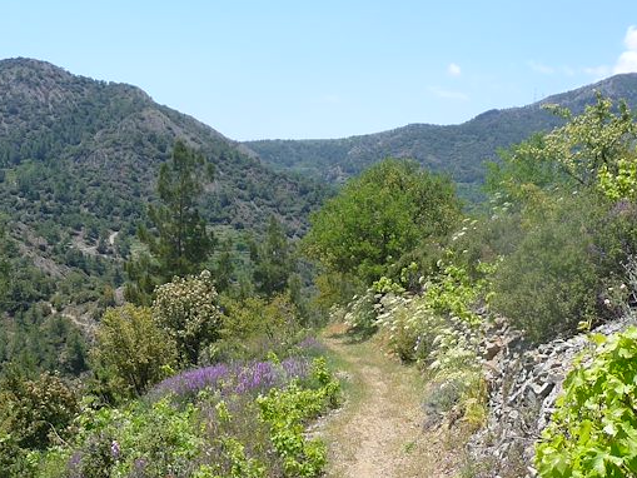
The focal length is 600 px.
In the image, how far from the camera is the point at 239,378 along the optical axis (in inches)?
449

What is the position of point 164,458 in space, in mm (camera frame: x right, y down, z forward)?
(-1756, 2505, 6773)

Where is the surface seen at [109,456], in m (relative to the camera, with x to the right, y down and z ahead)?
(-2.68, 2.79, 7.60)

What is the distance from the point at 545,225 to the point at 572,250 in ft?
3.16

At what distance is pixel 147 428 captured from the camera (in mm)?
6858

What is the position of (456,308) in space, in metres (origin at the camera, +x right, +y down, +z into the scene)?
(2.34, 1.18, 10.31)

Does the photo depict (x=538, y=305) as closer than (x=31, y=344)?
Yes

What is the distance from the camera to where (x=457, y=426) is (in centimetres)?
810

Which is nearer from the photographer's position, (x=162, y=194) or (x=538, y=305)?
(x=538, y=305)

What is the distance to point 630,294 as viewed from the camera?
7.17 metres

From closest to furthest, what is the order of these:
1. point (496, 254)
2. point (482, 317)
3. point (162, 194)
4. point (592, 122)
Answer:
point (482, 317), point (496, 254), point (592, 122), point (162, 194)

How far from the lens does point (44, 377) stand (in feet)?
54.9

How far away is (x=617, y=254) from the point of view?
25.2 ft

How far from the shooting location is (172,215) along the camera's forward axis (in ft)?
96.6

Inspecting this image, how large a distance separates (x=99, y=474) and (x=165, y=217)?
22276mm

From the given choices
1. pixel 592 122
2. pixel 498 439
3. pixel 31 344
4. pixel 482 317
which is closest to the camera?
pixel 498 439

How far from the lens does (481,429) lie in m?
7.48

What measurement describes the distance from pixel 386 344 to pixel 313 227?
10.6 meters

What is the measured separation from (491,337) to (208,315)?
10.9 meters

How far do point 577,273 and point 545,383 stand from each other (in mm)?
1876

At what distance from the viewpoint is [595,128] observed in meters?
16.9

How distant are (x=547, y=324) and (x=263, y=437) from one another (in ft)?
13.3

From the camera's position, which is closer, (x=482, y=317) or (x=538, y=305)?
(x=538, y=305)
